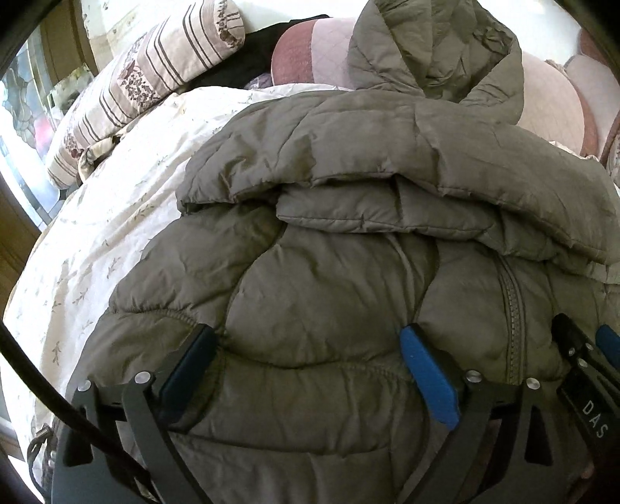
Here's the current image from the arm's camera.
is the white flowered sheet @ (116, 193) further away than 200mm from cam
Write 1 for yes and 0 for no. 1
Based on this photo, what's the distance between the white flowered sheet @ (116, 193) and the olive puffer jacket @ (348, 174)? The white flowered sheet @ (116, 193) and the olive puffer jacket @ (348, 174) sit about 401mm from each other.
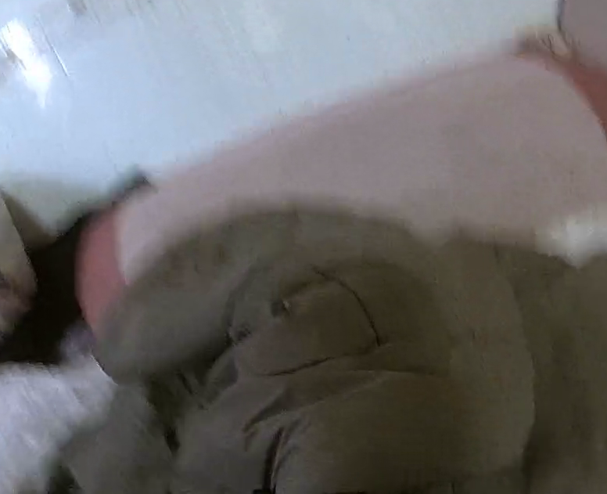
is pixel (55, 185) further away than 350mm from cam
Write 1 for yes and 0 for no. 1
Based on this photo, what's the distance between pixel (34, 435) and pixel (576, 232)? Pixel (34, 435) and pixel (576, 232) sit about 728mm from each other.
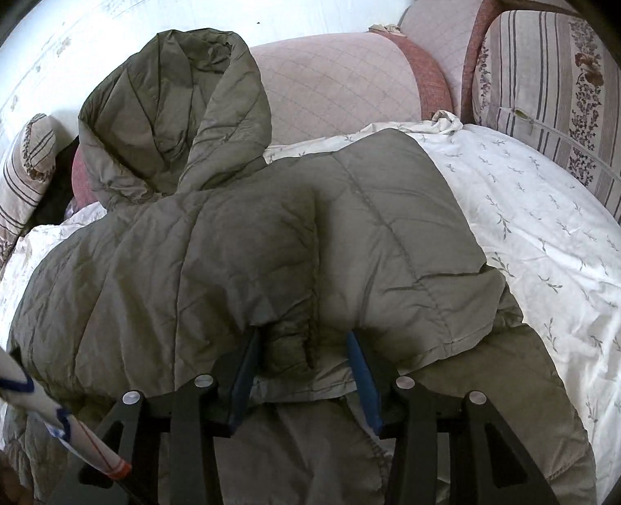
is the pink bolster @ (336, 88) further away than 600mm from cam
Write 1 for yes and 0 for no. 0
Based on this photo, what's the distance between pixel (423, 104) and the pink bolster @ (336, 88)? Pixel (423, 104) and the pink bolster @ (336, 88) sit about 170mm from each other.
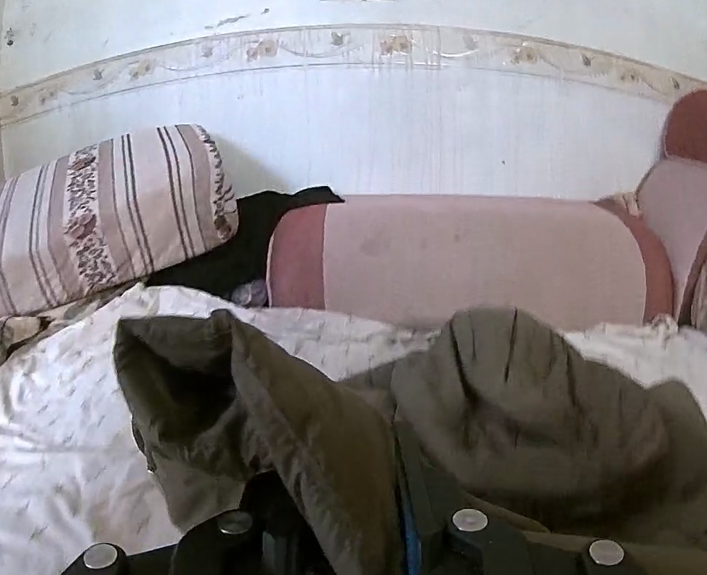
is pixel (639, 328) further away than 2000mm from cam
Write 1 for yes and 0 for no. 0
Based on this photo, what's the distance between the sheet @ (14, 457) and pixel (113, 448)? The sheet @ (14, 457) and pixel (113, 448) sit about 147mm from each other.
